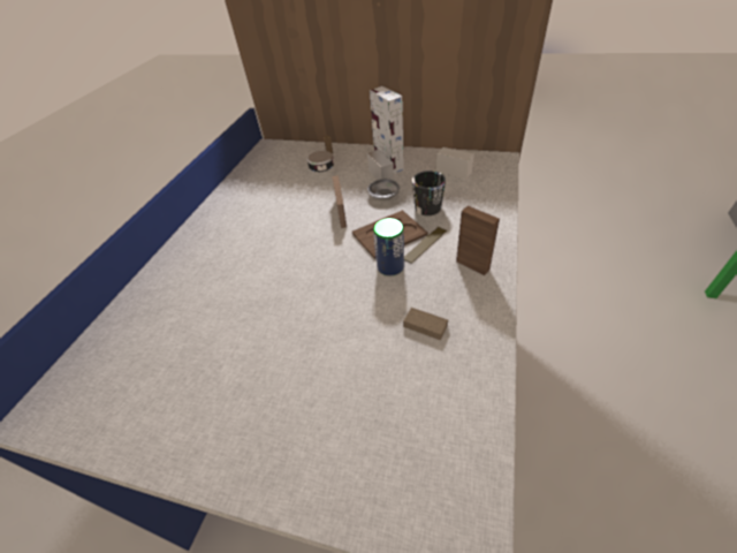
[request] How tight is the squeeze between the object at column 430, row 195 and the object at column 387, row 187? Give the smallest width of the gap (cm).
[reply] 5.5 cm
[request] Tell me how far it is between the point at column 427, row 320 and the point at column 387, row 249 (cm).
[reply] 17.9 cm
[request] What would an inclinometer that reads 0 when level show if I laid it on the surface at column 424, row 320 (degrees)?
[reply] 1 degree
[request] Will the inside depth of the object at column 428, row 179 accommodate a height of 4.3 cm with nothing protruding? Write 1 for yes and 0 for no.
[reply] 1
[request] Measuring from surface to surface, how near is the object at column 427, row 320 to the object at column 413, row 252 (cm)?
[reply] 15.1 cm
